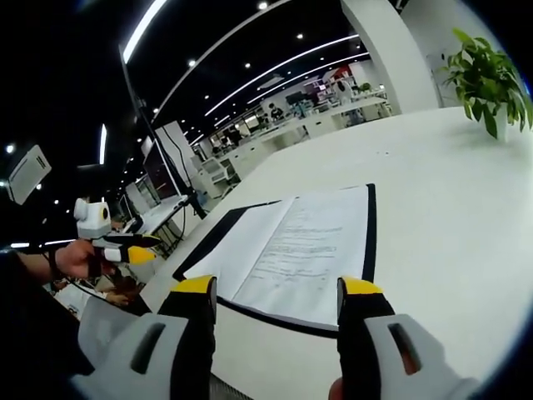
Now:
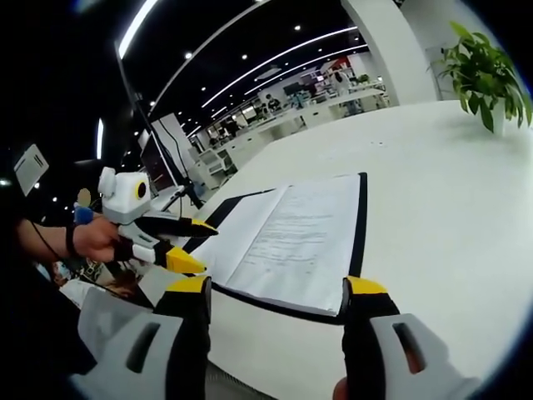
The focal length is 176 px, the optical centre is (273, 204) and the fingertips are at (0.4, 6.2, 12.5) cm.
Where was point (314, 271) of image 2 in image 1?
[326, 287]
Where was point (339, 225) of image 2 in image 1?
[349, 238]
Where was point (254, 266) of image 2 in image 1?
[262, 281]
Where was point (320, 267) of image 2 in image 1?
[331, 283]
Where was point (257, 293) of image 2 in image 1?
[266, 309]
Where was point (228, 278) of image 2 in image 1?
[235, 293]
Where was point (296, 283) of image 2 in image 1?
[307, 299]
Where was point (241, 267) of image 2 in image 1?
[248, 281]
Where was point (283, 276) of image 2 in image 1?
[293, 292]
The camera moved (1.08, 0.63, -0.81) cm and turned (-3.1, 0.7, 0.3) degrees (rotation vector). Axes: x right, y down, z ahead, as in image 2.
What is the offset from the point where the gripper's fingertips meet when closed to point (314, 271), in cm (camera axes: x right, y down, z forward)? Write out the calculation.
Match in image 1: (326, 287)
Lens distortion: too large to triangulate
Depth: about 21.3 cm
Right of the camera: about 5.3 cm
Down from the camera: about 8.8 cm
From the fingertips = (right, down, depth) - fingertips = (5.3, 8.8, 21.3) - (0.4, 6.2, 12.5) = (4.9, 2.6, 8.8) cm
Between the fingers? no
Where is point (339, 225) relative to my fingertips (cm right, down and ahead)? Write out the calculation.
Match in image 1: (349, 238)
Lens distortion: small
With the camera's turn undone = (349, 238) rotated by (3.1, -0.7, -0.3) degrees = (346, 228)
Disparity in x = 346 - 339 = 7 px, too small to triangulate
Depth: about 26.3 cm
Right of the camera: about 10.4 cm
Down from the camera: about 3.3 cm
From the fingertips = (right, down, depth) - fingertips = (10.4, 3.3, 26.3) - (0.4, 6.2, 12.5) = (10.0, -2.9, 13.8) cm
Between the fingers? no
